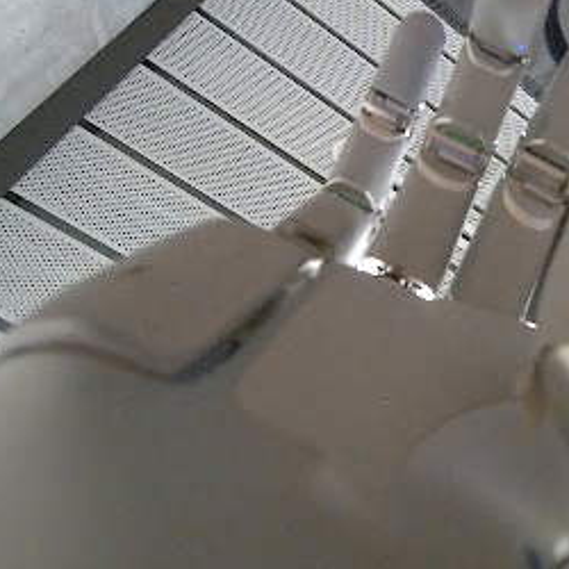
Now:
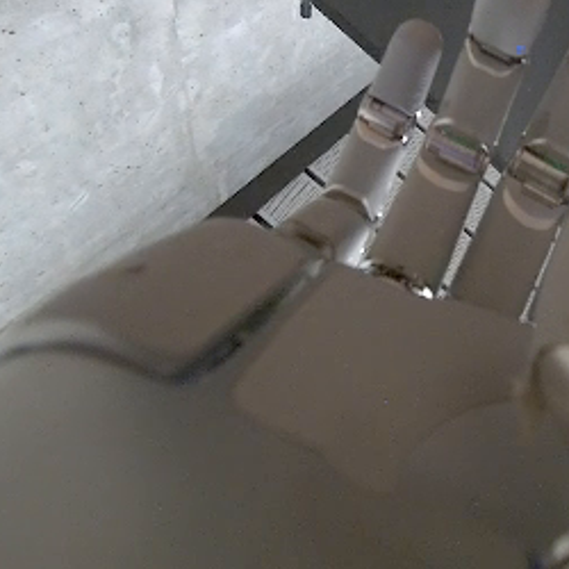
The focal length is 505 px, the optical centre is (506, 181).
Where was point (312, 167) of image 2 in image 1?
[206, 7]
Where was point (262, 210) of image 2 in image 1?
[153, 55]
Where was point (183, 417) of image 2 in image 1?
on the gripper
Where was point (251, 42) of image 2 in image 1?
out of view
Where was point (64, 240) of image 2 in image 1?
out of view
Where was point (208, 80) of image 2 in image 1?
out of view
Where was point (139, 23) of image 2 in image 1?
out of view
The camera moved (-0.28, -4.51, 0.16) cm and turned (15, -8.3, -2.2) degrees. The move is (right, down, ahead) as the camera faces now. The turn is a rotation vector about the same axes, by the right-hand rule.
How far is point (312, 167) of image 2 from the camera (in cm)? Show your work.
Same point in image 1: (206, 7)
Lens distortion: small, but non-square pixels can throw off triangulation
Depth by eye ≈ 159.3 cm
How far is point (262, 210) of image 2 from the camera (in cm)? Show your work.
Same point in image 1: (153, 55)
Lens distortion: small, but non-square pixels can throw off triangulation
Depth by eye ≈ 147.3 cm
